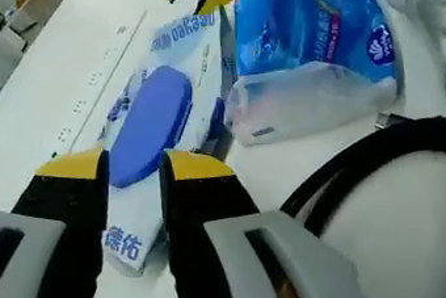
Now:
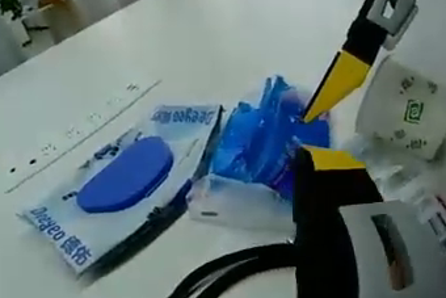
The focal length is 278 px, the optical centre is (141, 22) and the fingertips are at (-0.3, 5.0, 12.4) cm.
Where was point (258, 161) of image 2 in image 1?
[294, 35]
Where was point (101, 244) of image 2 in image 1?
[147, 226]
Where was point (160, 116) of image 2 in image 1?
[159, 42]
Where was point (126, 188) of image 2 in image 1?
[152, 142]
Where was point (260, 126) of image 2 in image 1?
out of view
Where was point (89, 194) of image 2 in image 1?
[116, 166]
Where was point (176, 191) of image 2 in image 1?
[208, 119]
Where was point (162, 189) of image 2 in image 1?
[191, 125]
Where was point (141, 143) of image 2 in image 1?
[149, 81]
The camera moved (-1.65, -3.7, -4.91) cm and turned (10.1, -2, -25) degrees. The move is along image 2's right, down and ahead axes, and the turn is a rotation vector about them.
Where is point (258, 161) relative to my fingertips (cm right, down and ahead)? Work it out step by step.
Match in image 1: (294, 35)
Lens distortion: too large to triangulate
Estimated depth: about 15.5 cm
Right of the camera: about 7.7 cm
Down from the camera: about 9.1 cm
From the fingertips = (right, down, depth) - fingertips = (7.7, 9.1, 15.5) - (-0.3, 5.0, 12.4) = (8.0, 4.1, 3.1) cm
Between the fingers? no
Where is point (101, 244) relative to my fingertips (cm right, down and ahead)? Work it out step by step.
Match in image 1: (147, 226)
Lens distortion: too large to triangulate
Estimated depth: about 15.7 cm
Right of the camera: about -3.0 cm
Down from the camera: about 16.6 cm
From the fingertips = (right, down, depth) - fingertips = (-3.0, 16.6, 15.7) - (-0.3, 5.0, 12.4) = (-2.7, 11.6, 3.3) cm
Between the fingers? no
